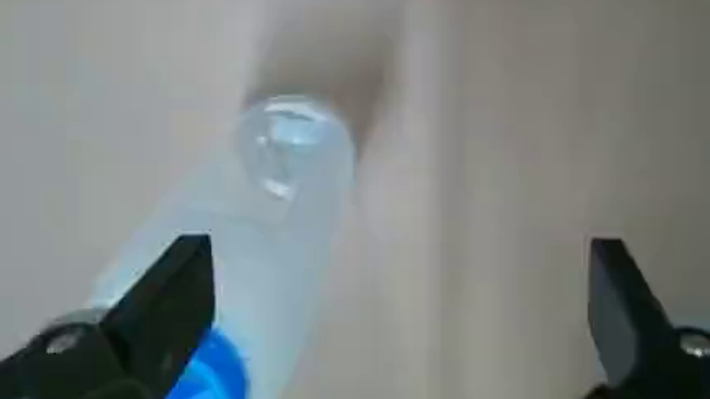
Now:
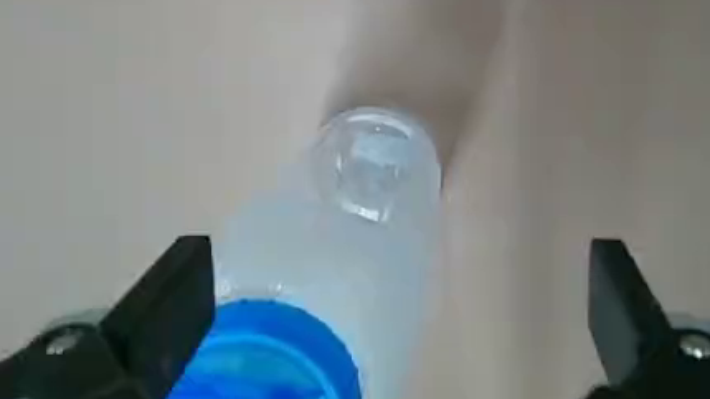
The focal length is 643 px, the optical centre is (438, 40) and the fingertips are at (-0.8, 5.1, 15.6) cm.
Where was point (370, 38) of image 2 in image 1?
[281, 31]
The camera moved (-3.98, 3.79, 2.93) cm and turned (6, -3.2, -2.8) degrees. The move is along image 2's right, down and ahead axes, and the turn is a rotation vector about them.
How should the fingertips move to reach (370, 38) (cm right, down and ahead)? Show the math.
Match in image 1: (281, 31)
Lens distortion: small
With the camera's turn undone = (281, 31) rotated by (-6, 3.2, 2.8) degrees = (317, 91)
Shift in x = 317 - 370 = -53 px
Pixels from centre = 317 - 438 = -121 px
Depth = (focal length × move right - pixels from centre × move ahead) / shift = (643 × (-3.98) - (-121) × 2.93) / (-53) = (-2559.14 - (-354.53)) / (-53) = -2204.61 / (-53) = 41.6 cm
Right of the camera = (x - centre x) × depth / focal length = (370 - 438) × 41.6 / 643 = -4.4 cm
Down from the camera = (y - centre y) × depth / focal length = (38 - 40) × 41.6 / 643 = -0.1 cm
From the fingertips = (right, down, depth) - fingertips = (-4.4, -0.1, 41.6) - (-0.8, 5.1, 15.6) = (-3.6, -5.2, 26.0) cm
Would the fingertips close on that exact spot? no
